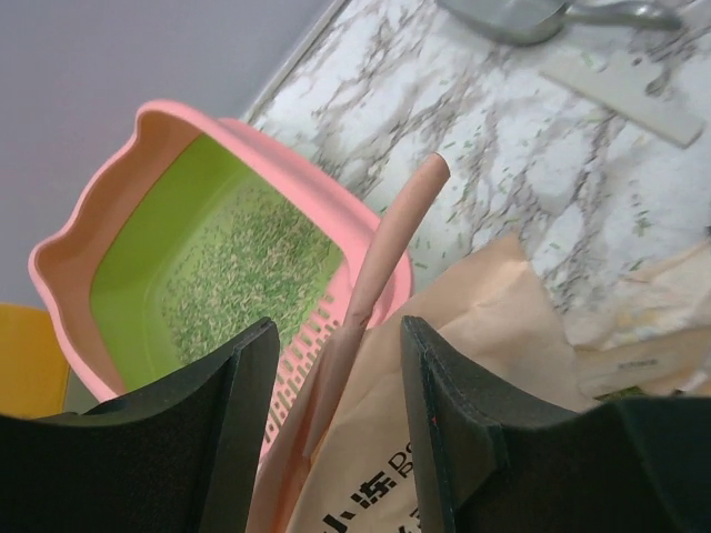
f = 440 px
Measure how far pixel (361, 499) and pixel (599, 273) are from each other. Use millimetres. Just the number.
274
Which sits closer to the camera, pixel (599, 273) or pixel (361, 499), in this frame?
pixel (361, 499)
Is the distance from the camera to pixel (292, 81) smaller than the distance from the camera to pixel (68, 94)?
No.
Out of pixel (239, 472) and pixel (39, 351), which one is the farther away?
pixel (39, 351)
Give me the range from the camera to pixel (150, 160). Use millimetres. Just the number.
468
